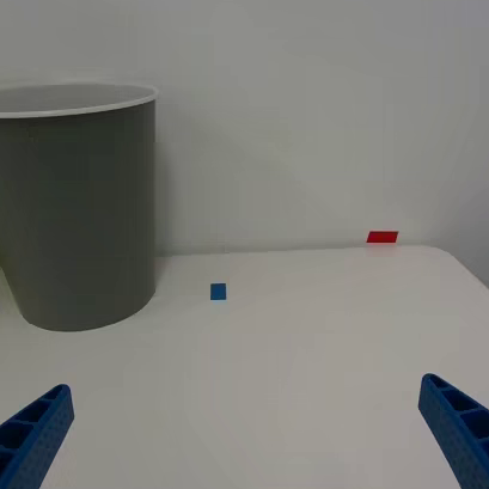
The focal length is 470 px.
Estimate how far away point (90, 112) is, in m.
0.384
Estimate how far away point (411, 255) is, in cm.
65.7
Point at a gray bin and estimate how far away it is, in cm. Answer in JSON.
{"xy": [66, 200], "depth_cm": 41.5}
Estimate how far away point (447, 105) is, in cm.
59.8
